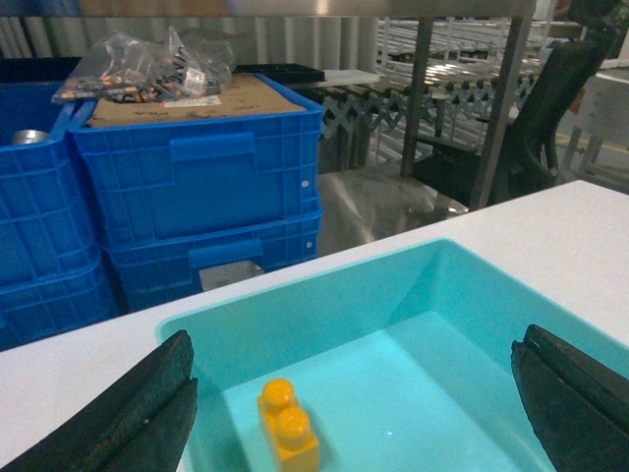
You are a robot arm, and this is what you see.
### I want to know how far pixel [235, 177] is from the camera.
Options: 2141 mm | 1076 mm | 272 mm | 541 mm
541 mm

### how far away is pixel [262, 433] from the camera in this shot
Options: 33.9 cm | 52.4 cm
33.9 cm

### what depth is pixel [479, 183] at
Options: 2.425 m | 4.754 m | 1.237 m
1.237 m

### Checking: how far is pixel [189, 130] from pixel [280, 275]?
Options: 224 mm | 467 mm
224 mm

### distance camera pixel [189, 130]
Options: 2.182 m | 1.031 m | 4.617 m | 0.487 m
0.487 m

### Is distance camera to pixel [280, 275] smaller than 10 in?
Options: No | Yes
No

